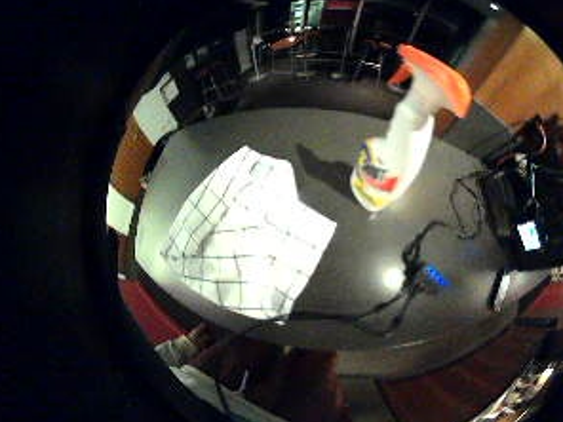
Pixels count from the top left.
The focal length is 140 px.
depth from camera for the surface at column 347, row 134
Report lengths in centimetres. 34.9
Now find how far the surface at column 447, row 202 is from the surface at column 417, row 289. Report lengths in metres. 0.259
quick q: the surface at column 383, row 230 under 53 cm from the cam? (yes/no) yes
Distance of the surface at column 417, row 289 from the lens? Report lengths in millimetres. 191
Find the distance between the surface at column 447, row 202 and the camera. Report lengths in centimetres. 21.2
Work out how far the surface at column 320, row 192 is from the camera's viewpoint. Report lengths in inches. 12.6
